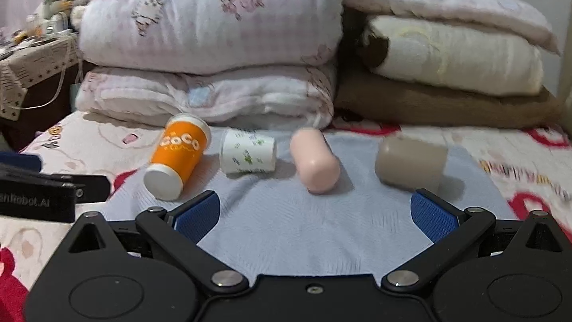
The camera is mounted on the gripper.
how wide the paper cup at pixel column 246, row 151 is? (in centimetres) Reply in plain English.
In reality, the paper cup at pixel column 246, row 151 is 8.6 cm wide.
